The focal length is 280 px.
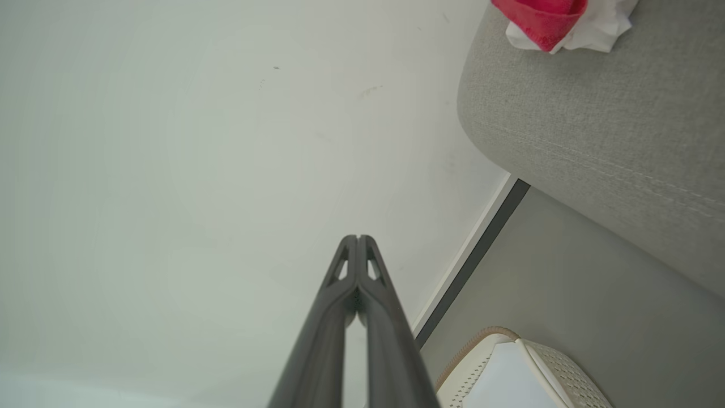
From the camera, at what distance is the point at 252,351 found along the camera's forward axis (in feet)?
2.567

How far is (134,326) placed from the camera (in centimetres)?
70.9

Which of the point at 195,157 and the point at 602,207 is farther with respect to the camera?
the point at 195,157

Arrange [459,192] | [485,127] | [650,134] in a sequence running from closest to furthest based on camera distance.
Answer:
[650,134], [485,127], [459,192]

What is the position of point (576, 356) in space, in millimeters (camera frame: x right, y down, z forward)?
(367, 221, 452)

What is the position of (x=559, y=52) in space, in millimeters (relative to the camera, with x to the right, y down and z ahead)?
(158, -139, 210)

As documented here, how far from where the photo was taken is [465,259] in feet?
2.298

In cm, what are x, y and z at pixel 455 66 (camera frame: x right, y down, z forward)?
(17.6, -30.0, 50.5)

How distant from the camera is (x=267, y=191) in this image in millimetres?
580

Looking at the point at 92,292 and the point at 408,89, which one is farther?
the point at 92,292

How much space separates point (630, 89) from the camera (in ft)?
0.516

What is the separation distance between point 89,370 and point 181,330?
35.1 cm

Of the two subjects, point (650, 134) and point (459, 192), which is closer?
point (650, 134)

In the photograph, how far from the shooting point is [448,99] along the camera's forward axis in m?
0.530

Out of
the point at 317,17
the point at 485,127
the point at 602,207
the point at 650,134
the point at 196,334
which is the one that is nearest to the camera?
the point at 650,134

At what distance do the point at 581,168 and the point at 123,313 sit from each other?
952 mm

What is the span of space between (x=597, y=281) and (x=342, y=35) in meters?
0.605

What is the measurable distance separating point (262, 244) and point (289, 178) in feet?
0.564

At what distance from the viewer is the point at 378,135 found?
1.799ft

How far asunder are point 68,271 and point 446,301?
0.935m

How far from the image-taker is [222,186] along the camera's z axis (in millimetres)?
565

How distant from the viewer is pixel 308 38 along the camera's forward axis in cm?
46.4

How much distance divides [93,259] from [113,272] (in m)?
0.049
